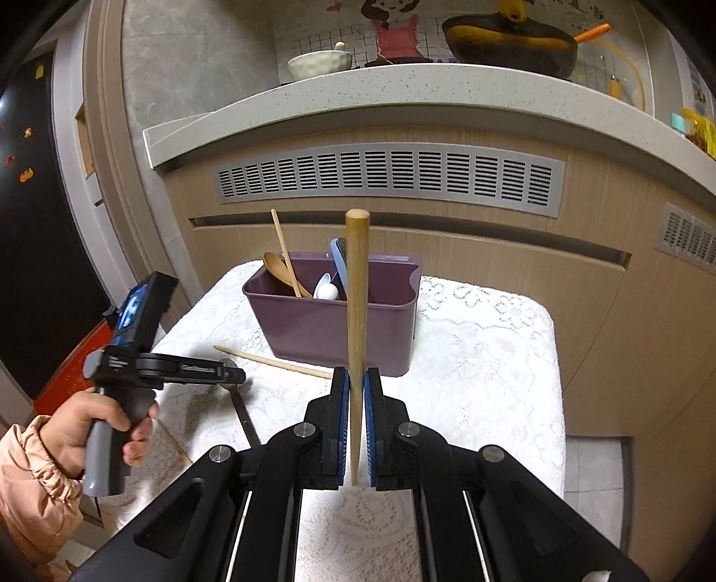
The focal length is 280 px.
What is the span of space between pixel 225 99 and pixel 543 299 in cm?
94.7

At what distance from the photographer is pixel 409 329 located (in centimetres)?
26.3

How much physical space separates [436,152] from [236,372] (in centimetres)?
35.7

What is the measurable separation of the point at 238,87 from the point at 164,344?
788 millimetres

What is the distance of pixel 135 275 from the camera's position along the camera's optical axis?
582 millimetres

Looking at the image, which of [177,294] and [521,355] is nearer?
[521,355]

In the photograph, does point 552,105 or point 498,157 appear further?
point 498,157

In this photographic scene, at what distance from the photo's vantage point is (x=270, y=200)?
1.470 feet

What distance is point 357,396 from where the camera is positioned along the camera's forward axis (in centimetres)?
12.1

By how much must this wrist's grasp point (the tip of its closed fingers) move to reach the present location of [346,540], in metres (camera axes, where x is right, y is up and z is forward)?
(-0.010, -0.162, 0.039)

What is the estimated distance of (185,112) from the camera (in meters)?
0.486

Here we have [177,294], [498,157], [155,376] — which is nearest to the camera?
[155,376]

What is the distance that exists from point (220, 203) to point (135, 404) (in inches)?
17.40

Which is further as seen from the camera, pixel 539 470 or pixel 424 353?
pixel 424 353

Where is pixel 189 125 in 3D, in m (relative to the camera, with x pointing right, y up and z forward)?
(-0.312, 0.334, 0.364)

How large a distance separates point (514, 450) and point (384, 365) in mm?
168

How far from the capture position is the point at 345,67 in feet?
1.145

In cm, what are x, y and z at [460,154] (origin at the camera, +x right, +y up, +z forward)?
(13.3, 19.1, 29.8)

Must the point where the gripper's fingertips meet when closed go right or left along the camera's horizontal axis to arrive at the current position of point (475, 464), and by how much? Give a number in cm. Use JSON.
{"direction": "right", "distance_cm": 3.3}

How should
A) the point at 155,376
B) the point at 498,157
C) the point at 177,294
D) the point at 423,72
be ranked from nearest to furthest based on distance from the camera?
the point at 155,376 → the point at 423,72 → the point at 498,157 → the point at 177,294

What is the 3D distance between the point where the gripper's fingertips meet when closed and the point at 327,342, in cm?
16.7

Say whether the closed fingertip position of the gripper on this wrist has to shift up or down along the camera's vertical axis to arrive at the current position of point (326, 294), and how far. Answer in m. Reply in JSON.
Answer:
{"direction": "up", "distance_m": 0.045}

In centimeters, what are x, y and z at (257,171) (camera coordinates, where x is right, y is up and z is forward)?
(-17.2, 22.9, 41.7)

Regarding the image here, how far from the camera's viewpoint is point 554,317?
371 millimetres

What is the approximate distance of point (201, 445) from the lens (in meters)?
0.245

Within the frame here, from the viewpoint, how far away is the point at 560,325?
1.232 ft

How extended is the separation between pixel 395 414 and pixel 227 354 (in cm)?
33.3
